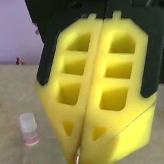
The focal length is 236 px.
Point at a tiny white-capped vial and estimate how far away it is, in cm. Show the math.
Position in the image: (28, 129)
Opposite edges: (26, 112), (32, 145)
Size in pixels = √((32 - 26)² + (145 - 112)²) = 34 px
Physical size ≈ 5.8 cm
Distance = focal length · physical size / size in pixels = 236 · 5.8 / 34 = 40.3 cm
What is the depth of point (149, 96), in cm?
8.8
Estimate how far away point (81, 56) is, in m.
0.10
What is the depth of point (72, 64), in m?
0.11
